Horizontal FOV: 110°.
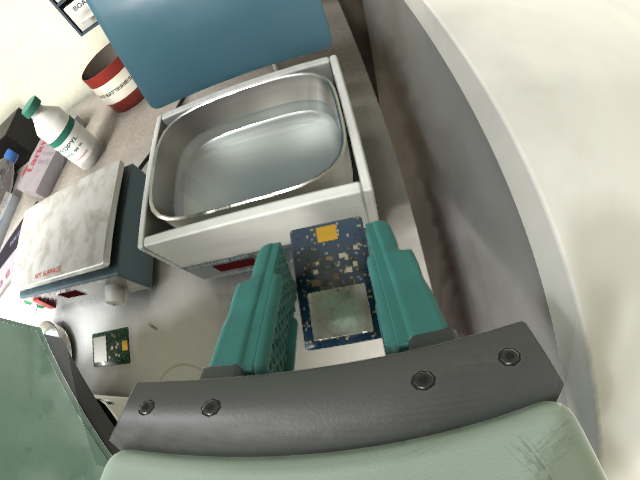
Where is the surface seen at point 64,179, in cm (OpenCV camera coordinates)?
(-41.4, -9.8, 42.1)

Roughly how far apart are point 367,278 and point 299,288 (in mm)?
33

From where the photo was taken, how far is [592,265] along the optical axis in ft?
0.292

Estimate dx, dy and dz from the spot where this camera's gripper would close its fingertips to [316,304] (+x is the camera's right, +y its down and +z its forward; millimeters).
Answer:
(-6, 22, 1)

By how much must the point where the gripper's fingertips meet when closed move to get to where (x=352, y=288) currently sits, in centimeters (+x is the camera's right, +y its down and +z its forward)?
(1.1, 1.4, 0.1)

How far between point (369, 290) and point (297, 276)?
1.41 inches

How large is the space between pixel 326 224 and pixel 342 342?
0.196ft

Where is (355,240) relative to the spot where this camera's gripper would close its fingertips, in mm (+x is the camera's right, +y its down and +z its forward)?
(13, -8, 10)

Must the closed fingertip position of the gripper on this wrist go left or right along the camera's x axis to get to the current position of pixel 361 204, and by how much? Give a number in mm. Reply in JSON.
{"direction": "right", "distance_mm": 20}

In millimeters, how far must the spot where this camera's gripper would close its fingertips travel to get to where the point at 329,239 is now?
16

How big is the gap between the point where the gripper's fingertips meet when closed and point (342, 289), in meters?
0.016

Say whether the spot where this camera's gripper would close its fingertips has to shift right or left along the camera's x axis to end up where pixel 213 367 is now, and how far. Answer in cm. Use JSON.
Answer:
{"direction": "left", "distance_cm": 3.3}

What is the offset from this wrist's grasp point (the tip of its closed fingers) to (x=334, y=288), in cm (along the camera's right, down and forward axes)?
(0.3, 1.5, 0.4)

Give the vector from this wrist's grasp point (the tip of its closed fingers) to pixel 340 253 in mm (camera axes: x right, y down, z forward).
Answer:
(6, -2, 9)

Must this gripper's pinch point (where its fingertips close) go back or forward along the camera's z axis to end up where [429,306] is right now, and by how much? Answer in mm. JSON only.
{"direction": "back", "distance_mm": 66}

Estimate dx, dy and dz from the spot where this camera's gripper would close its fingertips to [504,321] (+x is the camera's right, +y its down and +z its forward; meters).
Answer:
(0.118, 0.045, 0.038)

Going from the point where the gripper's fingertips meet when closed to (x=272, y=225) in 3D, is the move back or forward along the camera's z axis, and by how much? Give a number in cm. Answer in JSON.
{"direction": "forward", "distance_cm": 4.7}

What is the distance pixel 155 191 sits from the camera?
22.1cm

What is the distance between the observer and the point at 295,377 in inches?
2.54

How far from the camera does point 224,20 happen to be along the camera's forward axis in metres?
0.194
